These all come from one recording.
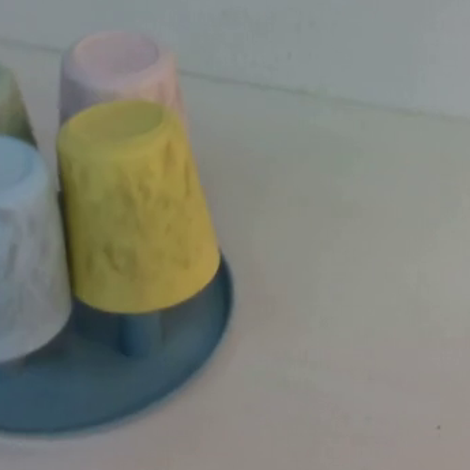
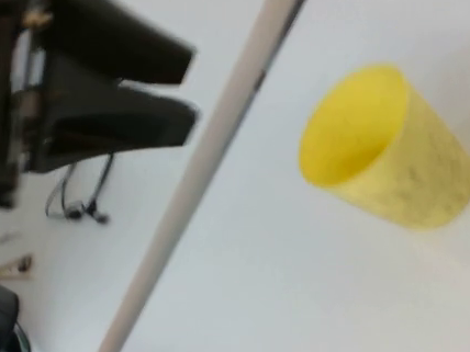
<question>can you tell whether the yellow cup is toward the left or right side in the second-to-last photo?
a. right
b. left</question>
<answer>b. left</answer>
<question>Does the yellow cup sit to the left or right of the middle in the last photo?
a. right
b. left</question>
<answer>a. right</answer>
